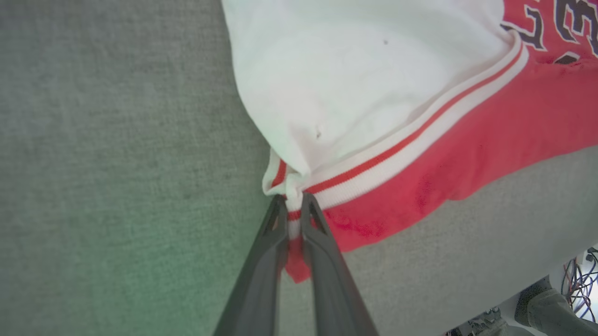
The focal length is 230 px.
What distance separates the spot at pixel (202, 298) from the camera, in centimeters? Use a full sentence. The estimated depth of the spot at pixel (202, 298) from the camera is 11.0 cm.
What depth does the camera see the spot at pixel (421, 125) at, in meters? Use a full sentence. The distance from the camera to the spot at pixel (421, 125) is 0.118 m.
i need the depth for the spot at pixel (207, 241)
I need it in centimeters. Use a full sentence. The distance between the lens and the spot at pixel (207, 241) is 10.6 cm.
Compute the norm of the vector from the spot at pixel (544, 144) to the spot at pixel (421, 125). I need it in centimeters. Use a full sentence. The 3D distance between the spot at pixel (544, 144) and the spot at pixel (421, 125) comes to 11.5 cm.
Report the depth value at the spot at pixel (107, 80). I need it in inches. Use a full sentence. The spot at pixel (107, 80) lies at roughly 3.5 in from the camera.
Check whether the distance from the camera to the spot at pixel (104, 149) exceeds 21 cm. No.
